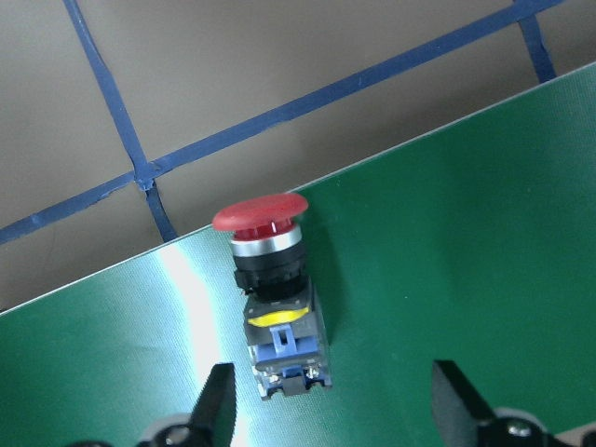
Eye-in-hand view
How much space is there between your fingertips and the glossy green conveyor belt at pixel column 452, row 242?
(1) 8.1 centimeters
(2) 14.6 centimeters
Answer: 1
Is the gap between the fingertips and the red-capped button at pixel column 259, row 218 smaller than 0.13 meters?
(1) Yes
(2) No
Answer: 1
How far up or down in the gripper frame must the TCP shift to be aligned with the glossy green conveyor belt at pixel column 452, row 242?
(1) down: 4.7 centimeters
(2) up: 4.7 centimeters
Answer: 2
